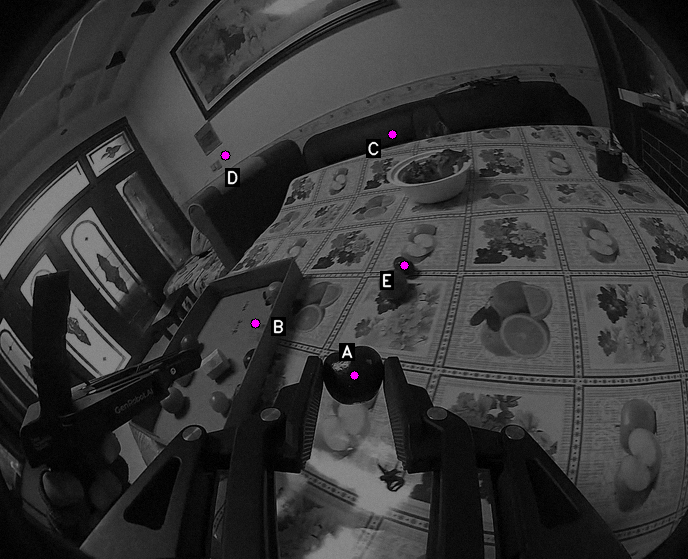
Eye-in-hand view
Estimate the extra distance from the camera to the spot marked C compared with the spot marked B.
Something like 0.961 metres.
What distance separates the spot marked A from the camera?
It's roughly 0.116 metres from the lens.
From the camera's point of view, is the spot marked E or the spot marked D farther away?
The farther one is the spot marked D.
